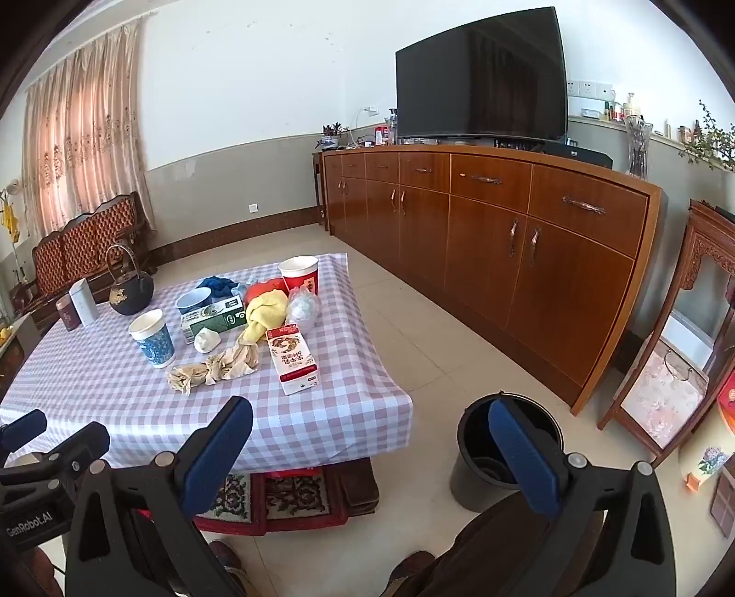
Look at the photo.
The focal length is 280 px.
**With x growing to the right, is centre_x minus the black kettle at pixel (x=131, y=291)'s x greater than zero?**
yes

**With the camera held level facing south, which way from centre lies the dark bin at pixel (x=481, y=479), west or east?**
west

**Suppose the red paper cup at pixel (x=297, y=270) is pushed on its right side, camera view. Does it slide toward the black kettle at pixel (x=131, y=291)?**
yes

